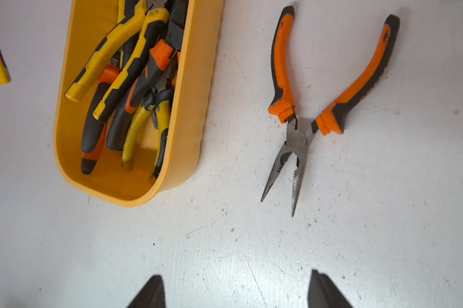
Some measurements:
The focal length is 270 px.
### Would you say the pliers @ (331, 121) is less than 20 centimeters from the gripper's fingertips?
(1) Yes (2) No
1

